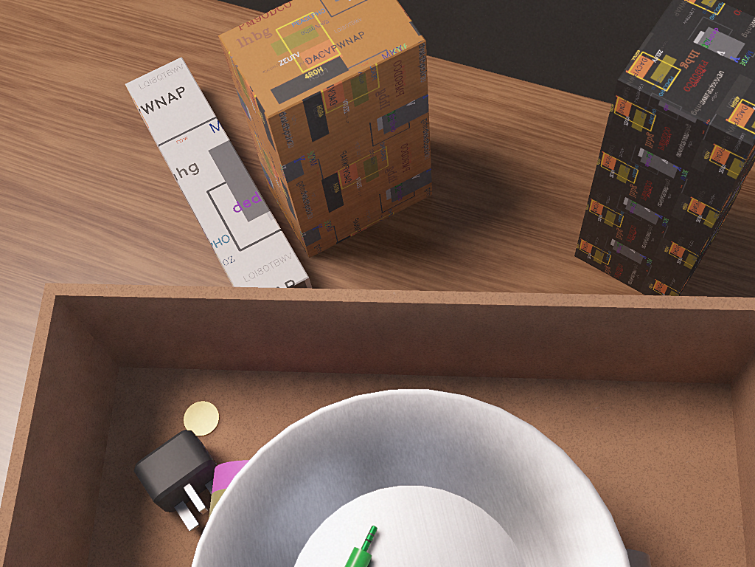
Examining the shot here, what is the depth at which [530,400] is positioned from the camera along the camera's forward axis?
0.638 meters

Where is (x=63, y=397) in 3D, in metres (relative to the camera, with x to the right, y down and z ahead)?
(-0.175, 0.063, 0.572)

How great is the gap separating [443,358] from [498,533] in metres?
0.126

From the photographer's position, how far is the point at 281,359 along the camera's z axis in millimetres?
636

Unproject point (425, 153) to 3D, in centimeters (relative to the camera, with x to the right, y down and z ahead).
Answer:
(3.0, -8.2, 65.1)

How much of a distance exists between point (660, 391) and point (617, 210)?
0.121 m

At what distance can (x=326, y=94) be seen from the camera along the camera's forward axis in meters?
0.545

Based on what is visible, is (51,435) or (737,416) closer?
(51,435)

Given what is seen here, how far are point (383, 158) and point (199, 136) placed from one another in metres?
0.141

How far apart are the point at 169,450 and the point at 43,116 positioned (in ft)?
0.968

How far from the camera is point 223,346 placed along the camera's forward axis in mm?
620

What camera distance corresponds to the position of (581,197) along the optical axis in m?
0.696

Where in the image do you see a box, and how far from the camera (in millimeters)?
[215, 181], 678 millimeters

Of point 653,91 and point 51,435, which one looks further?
point 51,435

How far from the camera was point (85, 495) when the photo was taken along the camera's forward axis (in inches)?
23.98

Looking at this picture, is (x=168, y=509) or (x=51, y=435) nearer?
(x=51, y=435)

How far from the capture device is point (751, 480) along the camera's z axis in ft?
1.911

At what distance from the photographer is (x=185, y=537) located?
61.8 centimetres
